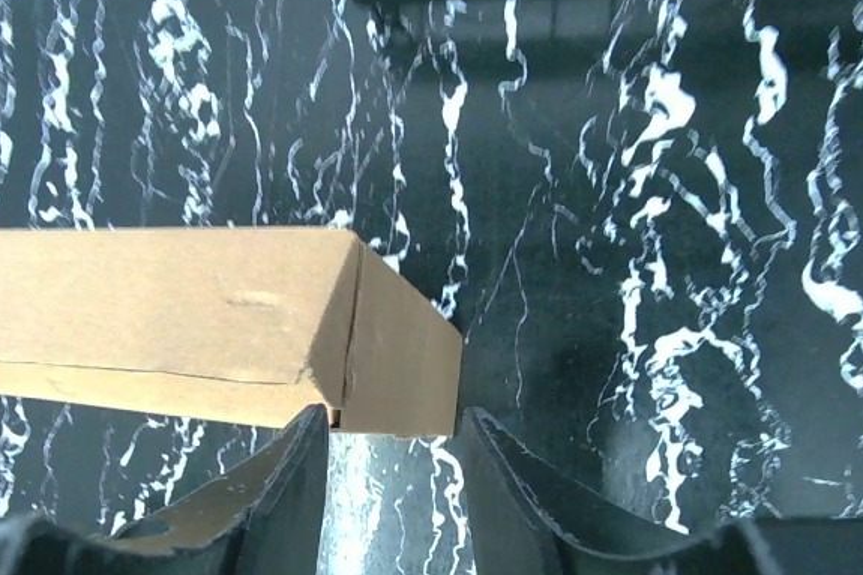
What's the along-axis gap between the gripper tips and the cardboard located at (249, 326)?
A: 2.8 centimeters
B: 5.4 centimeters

A

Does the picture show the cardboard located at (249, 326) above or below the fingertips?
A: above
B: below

A

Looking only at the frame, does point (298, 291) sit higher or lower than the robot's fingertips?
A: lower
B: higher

B

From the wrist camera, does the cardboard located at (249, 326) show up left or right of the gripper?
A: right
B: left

B

